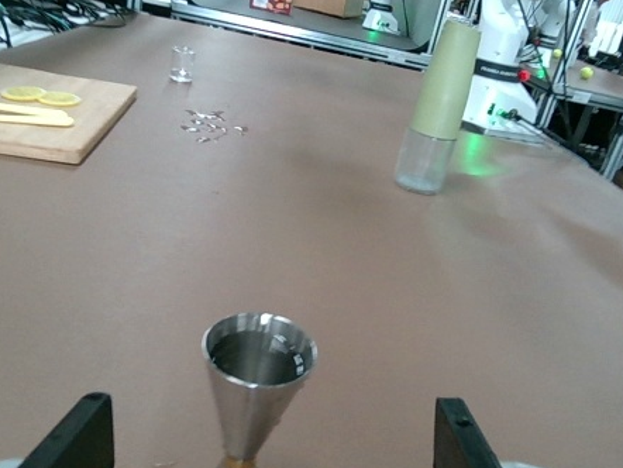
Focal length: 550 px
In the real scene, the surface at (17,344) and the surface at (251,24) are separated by 221 centimetres, point to point.
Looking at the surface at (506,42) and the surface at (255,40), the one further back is the surface at (255,40).
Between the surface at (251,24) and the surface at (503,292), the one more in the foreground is the surface at (503,292).
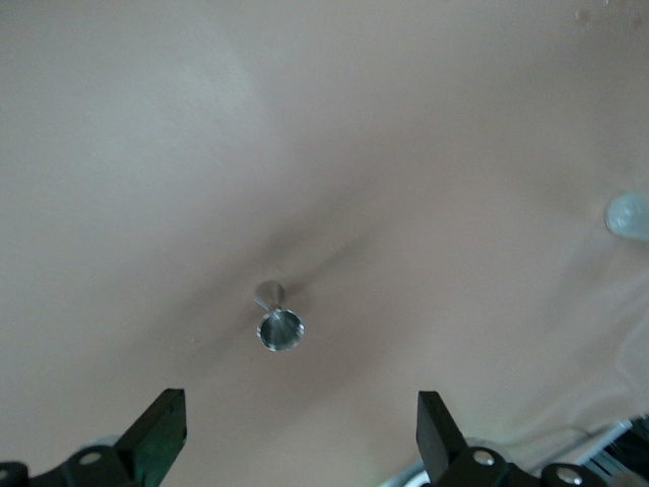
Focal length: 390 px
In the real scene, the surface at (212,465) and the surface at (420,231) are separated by 45 centimetres, point to point.
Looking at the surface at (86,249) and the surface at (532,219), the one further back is the surface at (532,219).
